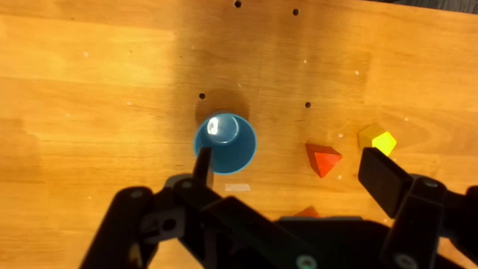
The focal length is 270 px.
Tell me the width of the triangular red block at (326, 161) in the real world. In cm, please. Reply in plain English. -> The breadth of the triangular red block at (326, 161) is about 5.5 cm.
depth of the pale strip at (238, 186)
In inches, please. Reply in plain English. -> The pale strip at (238, 186) is at a depth of 17.6 in.
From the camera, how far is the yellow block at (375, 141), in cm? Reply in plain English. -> The z-distance from the camera to the yellow block at (375, 141) is 42.7 cm.
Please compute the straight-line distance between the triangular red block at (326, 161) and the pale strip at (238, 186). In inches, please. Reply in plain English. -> The estimated distance from the pale strip at (238, 186) to the triangular red block at (326, 161) is 5.7 in.
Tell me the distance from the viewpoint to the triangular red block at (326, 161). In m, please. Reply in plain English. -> The z-distance from the camera to the triangular red block at (326, 161) is 0.418 m.
